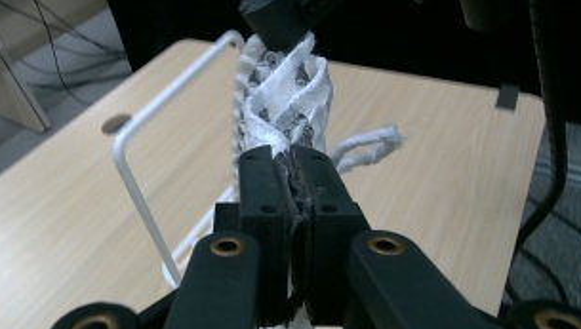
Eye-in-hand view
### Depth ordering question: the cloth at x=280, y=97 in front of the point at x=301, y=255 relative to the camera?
no

